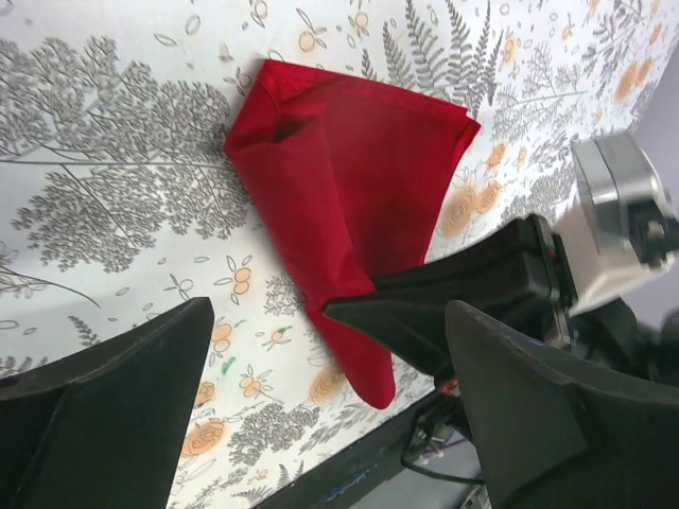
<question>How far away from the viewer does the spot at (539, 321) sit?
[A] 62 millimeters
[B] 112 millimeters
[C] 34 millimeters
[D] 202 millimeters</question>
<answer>D</answer>
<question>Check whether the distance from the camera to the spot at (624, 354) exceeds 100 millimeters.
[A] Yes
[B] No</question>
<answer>A</answer>
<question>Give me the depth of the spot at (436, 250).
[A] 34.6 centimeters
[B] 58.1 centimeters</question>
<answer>A</answer>
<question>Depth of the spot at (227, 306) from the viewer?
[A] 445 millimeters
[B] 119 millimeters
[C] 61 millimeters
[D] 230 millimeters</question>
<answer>D</answer>
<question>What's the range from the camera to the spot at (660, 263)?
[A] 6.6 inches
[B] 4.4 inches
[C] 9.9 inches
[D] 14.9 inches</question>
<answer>A</answer>
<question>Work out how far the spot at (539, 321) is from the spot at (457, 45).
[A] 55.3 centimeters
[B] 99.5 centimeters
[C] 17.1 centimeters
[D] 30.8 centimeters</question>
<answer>C</answer>
